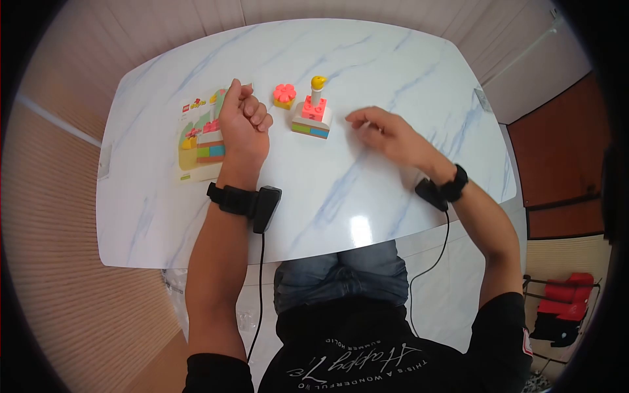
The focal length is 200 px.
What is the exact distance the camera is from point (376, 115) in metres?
0.29

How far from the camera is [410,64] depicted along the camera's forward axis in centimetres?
39.4

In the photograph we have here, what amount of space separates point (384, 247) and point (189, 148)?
461 mm

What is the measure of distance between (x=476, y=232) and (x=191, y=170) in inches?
20.16

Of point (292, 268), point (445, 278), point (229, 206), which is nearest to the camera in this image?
point (229, 206)

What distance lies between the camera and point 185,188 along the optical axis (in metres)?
0.33

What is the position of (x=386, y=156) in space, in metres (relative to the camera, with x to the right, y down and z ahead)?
(0.111, -0.054, 0.270)

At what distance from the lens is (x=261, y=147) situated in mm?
287

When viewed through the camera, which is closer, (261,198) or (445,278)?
(261,198)

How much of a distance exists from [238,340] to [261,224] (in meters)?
0.18

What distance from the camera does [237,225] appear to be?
0.27 metres

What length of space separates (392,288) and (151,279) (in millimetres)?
1120

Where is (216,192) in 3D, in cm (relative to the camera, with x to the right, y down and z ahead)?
(-13.0, -0.1, 26.3)

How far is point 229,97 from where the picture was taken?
236 mm

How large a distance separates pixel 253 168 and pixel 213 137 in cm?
13.6

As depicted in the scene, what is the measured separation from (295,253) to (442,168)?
0.858ft

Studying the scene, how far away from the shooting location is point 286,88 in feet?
1.06

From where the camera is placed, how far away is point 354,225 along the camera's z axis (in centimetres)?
32.7

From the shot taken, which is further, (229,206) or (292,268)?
(292,268)

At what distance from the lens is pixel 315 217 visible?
1.079ft

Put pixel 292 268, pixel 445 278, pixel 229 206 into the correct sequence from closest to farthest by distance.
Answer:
pixel 229 206, pixel 292 268, pixel 445 278

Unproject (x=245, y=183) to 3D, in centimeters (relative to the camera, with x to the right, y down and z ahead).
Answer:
(-8.9, -1.4, 27.3)
